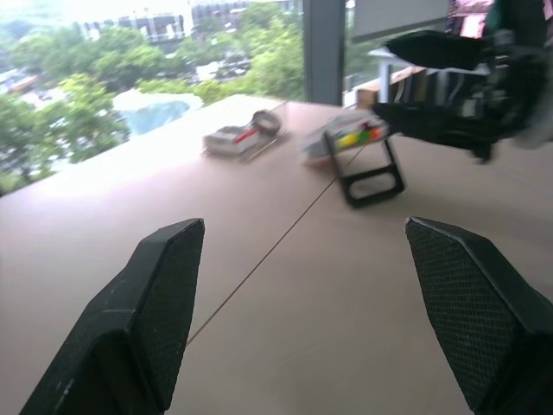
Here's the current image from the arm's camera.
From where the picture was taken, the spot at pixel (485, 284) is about 7 centimeters away.
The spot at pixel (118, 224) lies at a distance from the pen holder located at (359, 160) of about 34 centimeters.
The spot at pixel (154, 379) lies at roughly 6 centimeters from the camera.
